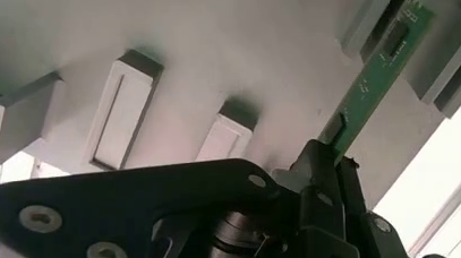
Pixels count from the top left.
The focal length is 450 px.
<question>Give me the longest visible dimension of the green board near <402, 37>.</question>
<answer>About 5.4 cm.</answer>
